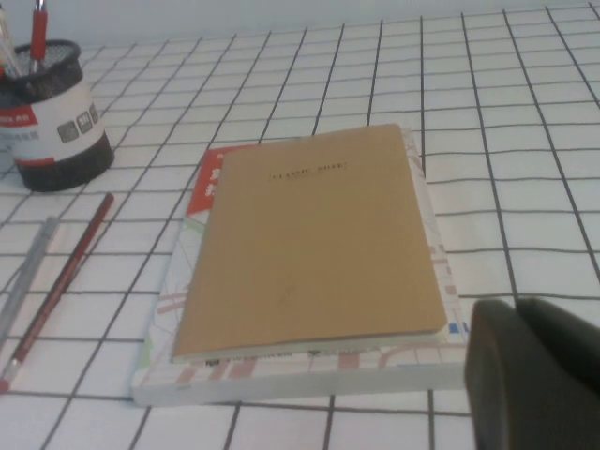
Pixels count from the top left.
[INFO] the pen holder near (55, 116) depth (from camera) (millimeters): 479
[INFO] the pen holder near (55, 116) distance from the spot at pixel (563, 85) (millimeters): 453
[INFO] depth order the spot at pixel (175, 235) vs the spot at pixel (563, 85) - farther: spot at pixel (563, 85)
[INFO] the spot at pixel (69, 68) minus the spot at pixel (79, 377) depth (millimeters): 147
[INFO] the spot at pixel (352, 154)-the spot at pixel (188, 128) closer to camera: spot at pixel (352, 154)
